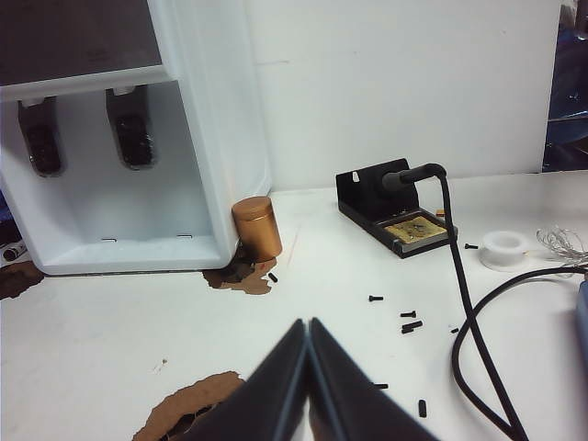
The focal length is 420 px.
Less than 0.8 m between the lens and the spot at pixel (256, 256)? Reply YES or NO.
YES
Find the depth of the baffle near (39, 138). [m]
0.435
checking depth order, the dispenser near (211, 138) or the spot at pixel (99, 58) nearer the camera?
spot at pixel (99, 58)
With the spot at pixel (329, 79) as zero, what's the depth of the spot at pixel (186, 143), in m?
-0.166
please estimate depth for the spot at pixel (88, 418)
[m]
0.310
